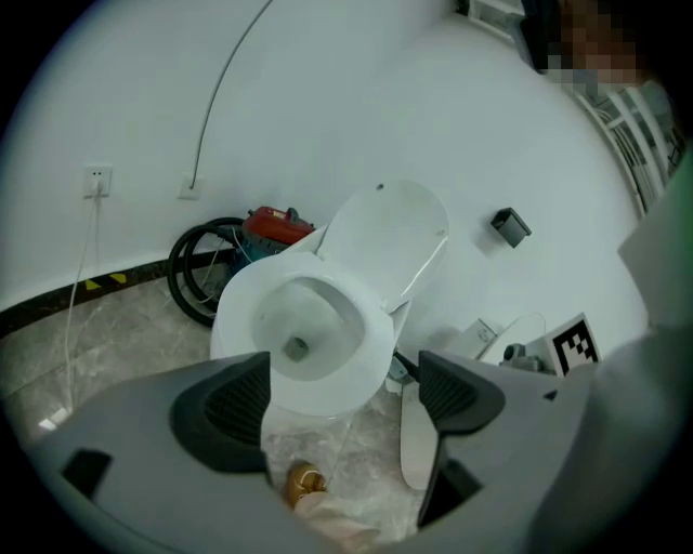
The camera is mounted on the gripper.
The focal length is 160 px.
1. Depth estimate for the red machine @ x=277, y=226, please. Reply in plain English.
Somewhere near 59.3 centimeters.
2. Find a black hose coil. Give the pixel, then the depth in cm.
x=200, y=269, 63.0 centimeters
